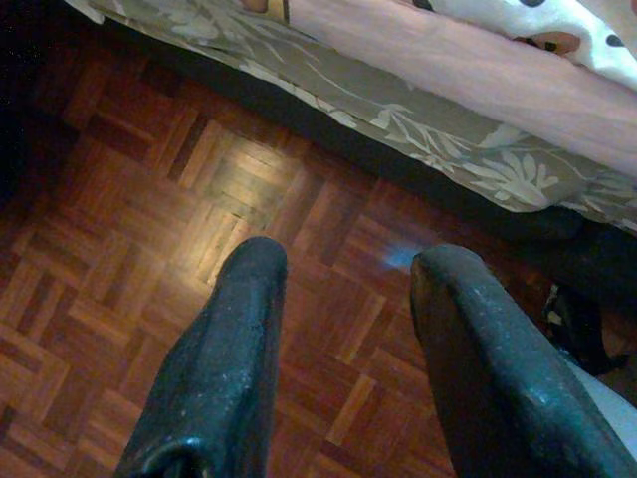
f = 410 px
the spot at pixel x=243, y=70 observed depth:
17.6 in
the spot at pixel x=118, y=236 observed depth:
29.4 in
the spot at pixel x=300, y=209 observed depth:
27.7 in
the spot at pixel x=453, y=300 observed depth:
2.9 in
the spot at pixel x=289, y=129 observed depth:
27.7 in
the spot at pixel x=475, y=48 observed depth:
9.5 in
